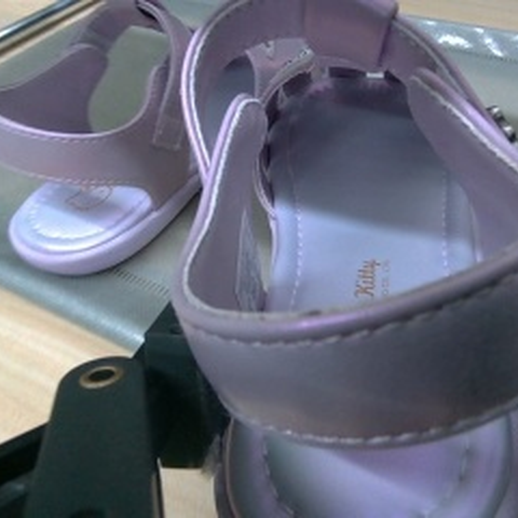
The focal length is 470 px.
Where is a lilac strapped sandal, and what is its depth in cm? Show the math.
Position in the image: (121, 184)
Opposite edges: (48, 68), (165, 225)
Size in pixels = √((165 − 48)² + (225 − 68)²) = 196 px
True size ≈ 7.2 cm
Distance from the camera = focal length × true size ÷ size in pixels = 470 × 7.2 ÷ 196 = 17.3 cm
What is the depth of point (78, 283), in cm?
17.2
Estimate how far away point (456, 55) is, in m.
0.277
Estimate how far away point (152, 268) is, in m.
0.180
